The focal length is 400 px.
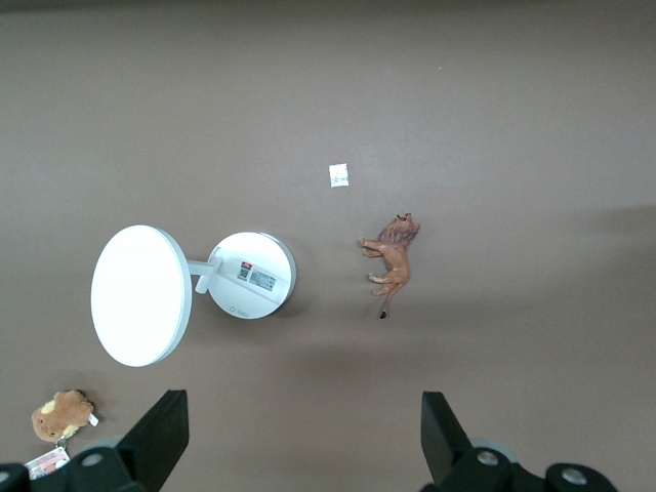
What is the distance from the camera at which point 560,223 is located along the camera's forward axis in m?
0.525

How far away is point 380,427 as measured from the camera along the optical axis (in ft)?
1.848

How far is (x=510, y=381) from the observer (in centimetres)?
54.3

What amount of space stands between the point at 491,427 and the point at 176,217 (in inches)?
21.03

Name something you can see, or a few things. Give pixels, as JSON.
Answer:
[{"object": "card tag", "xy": [48, 462]}]

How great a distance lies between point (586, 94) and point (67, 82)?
0.720 meters

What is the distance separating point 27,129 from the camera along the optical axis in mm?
582

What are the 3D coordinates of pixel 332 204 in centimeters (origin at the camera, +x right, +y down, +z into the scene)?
(0.2, -6.3, 55.0)

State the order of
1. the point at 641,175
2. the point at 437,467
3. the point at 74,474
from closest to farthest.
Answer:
the point at 74,474 → the point at 437,467 → the point at 641,175

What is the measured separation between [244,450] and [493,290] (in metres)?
0.427

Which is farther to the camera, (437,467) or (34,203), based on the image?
(34,203)

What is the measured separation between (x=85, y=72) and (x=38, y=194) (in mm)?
193

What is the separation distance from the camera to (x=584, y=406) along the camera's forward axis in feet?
1.760

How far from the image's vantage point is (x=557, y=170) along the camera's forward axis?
0.521 meters

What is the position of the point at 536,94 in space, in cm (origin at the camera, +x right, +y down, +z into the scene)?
(27.0, -20.5, 51.8)

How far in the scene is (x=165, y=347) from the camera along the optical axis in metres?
0.314

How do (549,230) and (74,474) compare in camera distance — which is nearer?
(74,474)

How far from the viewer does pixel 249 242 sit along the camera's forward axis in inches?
20.87
